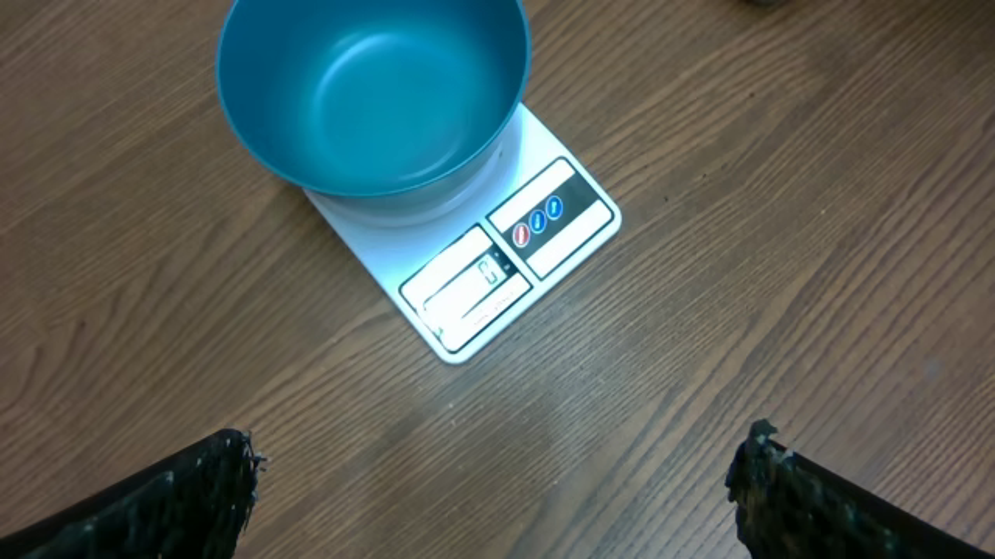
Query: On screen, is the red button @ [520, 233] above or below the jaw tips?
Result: The red button @ [520, 233] appears above the jaw tips in the 2D image.
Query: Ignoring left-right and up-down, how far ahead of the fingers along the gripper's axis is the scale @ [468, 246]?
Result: About 0.234 m.
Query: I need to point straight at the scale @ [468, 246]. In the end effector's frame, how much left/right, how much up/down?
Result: Shift 0.020 m to the left and 0.052 m down.
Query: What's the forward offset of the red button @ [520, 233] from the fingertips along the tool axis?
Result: Roughly 0.241 m.
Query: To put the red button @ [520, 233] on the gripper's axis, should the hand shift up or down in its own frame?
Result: It's down in the gripper's frame.
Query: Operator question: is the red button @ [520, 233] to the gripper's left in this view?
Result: No
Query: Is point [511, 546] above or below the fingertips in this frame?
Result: Point [511, 546] appears below the fingertips in the frame.
